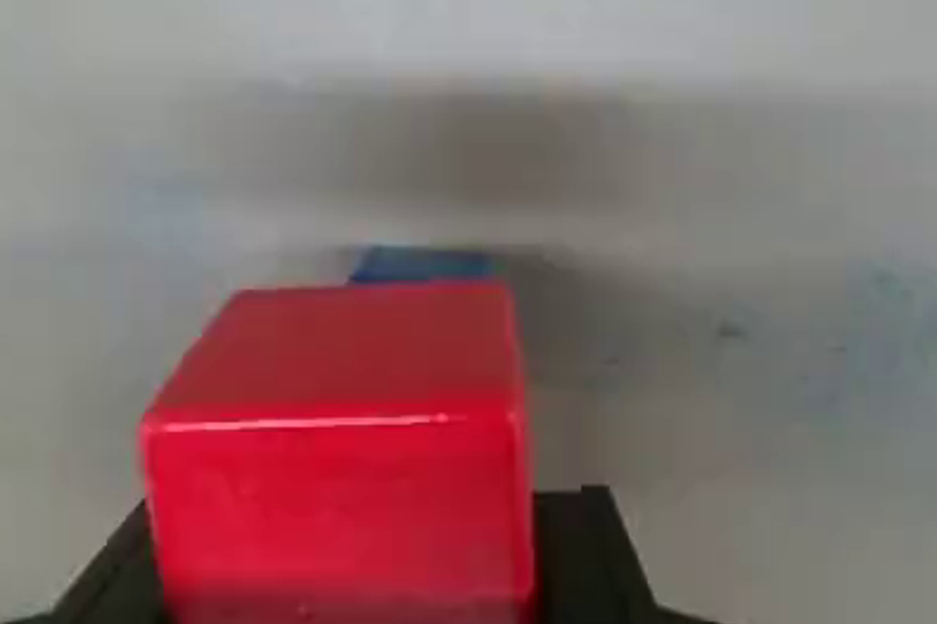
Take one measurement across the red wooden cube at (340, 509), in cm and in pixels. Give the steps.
Actual size ≈ 4.7 cm
Edge pixels: (150, 526), (533, 492)
Size in the image = √((533 - 150)² + (526 - 492)²) = 385 px
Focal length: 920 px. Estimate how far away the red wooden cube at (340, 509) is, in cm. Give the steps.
Depth = focal length · actual size / size in the image = 920 · 4.7 / 385 = 11.2 cm
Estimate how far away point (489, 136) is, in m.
0.23
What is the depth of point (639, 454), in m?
0.25
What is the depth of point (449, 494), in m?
0.11
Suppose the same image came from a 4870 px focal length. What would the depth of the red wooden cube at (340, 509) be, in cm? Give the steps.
Depth = focal length · actual size / size in the image = 4870 · 4.7 / 385 = 59.5 cm
